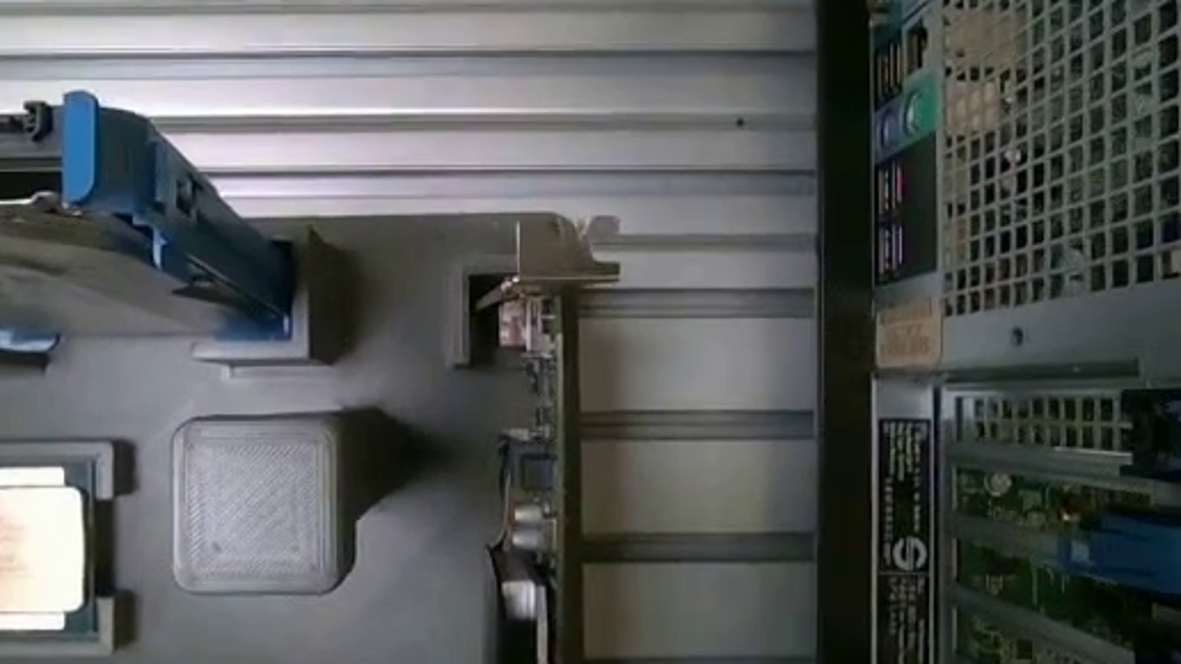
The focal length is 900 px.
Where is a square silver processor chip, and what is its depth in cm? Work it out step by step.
Pixel: (14, 539)
Edge pixels: (14, 489), (18, 615)
Span in pixels = √((18 − 14)² + (615 − 489)²) = 126 px
Real span ≈ 3.8 cm
Depth = focal length × real span / span in pixels = 900 × 3.8 / 126 = 27.1 cm
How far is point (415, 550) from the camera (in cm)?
28.4
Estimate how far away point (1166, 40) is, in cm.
15.6
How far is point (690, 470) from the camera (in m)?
0.29
